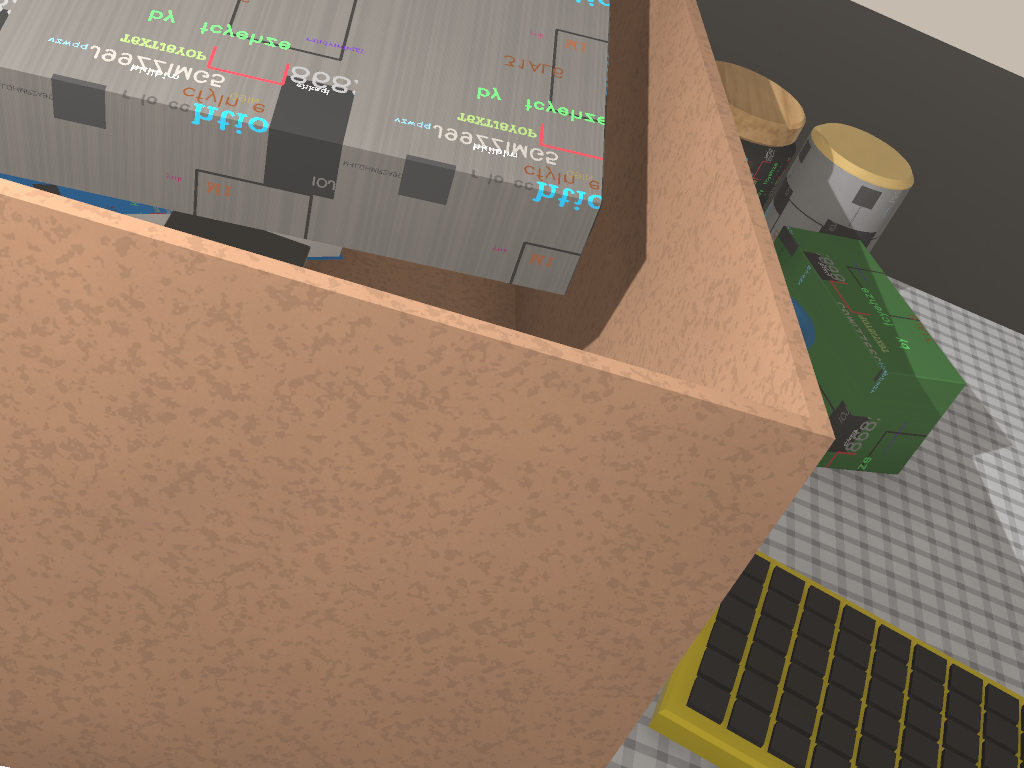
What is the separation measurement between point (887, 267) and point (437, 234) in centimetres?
290.5

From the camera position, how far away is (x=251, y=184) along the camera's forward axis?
463mm

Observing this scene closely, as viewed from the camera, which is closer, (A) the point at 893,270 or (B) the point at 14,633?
(B) the point at 14,633

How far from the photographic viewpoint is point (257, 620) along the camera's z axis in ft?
1.199

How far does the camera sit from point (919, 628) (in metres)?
0.635

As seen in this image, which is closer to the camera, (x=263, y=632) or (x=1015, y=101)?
(x=263, y=632)

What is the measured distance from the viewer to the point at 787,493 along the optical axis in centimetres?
33.5

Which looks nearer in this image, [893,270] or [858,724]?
[858,724]

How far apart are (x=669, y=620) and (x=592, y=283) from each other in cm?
23.6

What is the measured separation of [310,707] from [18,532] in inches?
4.19

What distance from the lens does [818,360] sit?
0.720 m

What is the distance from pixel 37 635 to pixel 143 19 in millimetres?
228

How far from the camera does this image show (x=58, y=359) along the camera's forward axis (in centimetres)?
30.5

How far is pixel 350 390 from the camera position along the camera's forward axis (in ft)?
1.023

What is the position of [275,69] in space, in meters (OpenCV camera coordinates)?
(-0.088, -0.116, 0.460)

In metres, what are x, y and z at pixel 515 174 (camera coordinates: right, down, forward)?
(0.001, -0.077, 0.456)

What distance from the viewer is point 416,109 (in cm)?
46.5

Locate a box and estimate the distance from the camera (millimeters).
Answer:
(866,353), 682 millimeters
